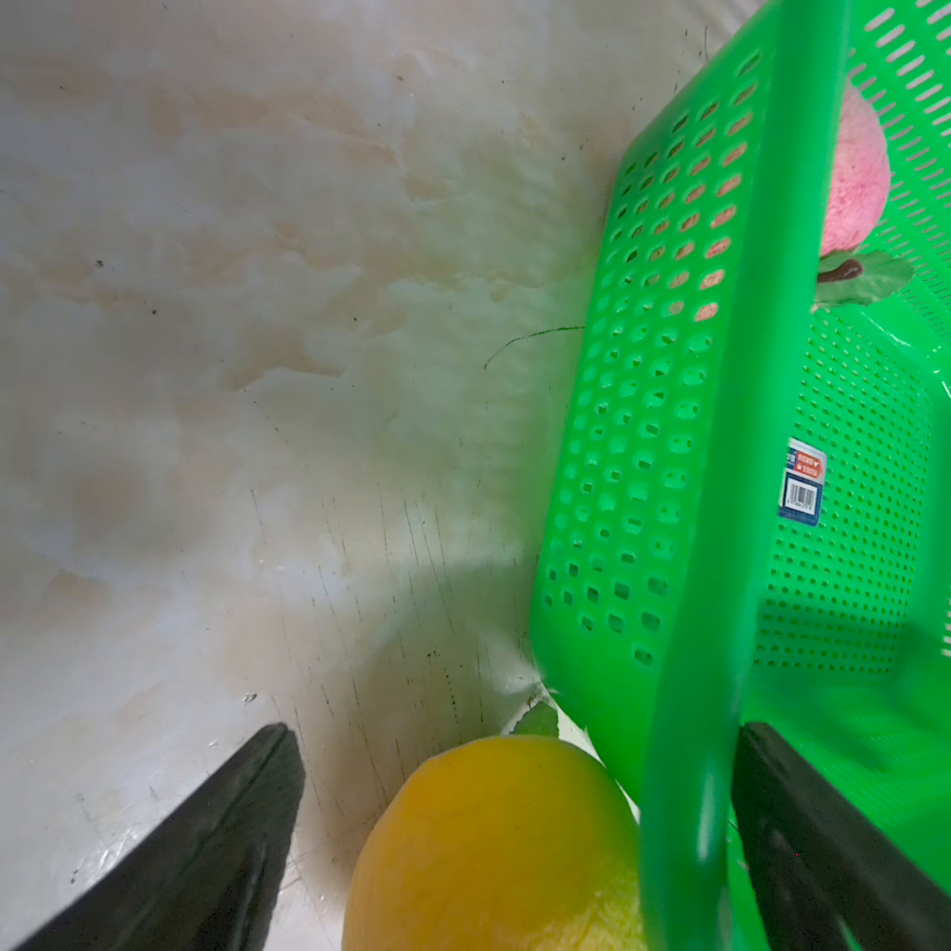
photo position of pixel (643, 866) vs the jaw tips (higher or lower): lower
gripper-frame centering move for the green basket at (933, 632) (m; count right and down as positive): (0.265, 0.151)
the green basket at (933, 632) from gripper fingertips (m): 0.358
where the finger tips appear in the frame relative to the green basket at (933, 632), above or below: below
